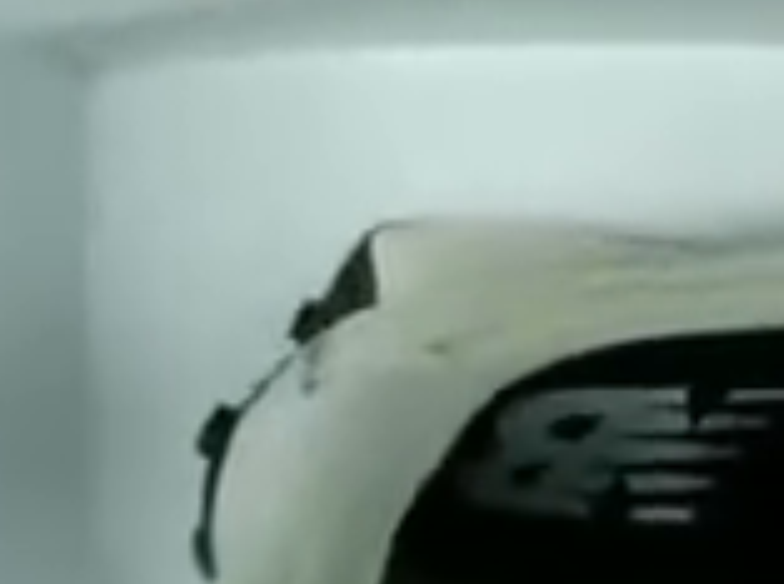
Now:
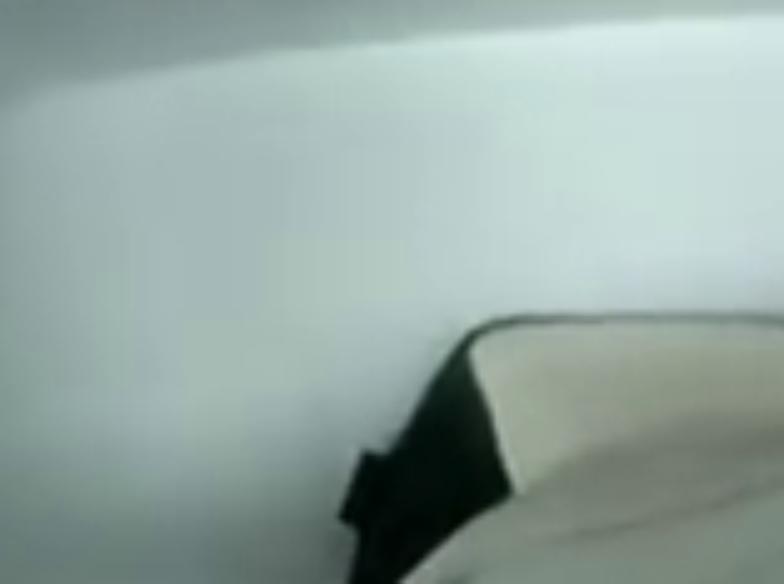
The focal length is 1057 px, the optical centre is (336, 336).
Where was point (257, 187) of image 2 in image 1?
[302, 154]
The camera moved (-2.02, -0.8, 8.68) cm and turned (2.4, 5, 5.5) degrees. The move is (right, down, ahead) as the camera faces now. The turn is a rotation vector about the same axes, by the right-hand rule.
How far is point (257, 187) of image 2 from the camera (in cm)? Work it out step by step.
Same point in image 1: (302, 154)
Lens distortion: small
Corrected for the turn = (302, 154) rotated by (-2.4, -5, -5.5) degrees = (195, 207)
Parallax in x = 195 - 257 = -62 px
Pixels from centre = 195 - 336 = -141 px
Depth = (focal length * move right - pixels from centre * move ahead) / parallax = (1057 * (-2.02) - (-141) * 8.68) / (-62) = (-2135.14 - (-1223.88)) / (-62) = -911.26 / (-62) = 14.7 cm
